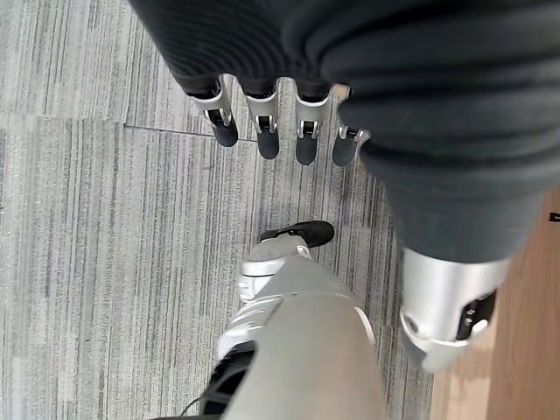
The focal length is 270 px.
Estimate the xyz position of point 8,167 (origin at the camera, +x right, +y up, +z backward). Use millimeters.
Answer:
(-609, 126, -589)

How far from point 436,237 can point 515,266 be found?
0.822 metres

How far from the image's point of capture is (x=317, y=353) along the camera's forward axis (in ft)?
0.405

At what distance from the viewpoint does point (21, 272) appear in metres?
0.592

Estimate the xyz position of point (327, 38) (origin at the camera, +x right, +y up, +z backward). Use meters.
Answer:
(0.009, 0.041, -0.061)

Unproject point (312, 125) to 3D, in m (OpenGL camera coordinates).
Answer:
(0.015, 0.057, -0.157)

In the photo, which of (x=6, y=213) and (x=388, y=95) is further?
(x=6, y=213)

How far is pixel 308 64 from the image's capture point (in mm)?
74

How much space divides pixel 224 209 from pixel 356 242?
1.113 feet

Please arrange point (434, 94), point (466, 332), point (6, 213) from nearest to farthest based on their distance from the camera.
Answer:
point (434, 94) → point (466, 332) → point (6, 213)

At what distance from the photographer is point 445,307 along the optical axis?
77mm

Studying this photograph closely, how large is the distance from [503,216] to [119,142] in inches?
28.52

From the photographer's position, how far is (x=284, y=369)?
4.43 inches

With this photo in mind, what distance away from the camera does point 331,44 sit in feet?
0.201

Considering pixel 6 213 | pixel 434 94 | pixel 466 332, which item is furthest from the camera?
pixel 6 213

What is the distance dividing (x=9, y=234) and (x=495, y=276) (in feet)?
2.748

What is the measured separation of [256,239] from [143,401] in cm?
45.5

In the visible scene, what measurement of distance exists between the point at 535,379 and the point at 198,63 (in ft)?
3.335

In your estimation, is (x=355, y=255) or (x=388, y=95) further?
(x=355, y=255)

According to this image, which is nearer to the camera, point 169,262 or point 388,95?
point 388,95

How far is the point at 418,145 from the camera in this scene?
0.061 metres

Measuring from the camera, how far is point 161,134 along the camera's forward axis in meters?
0.627

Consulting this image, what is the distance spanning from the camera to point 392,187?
72mm
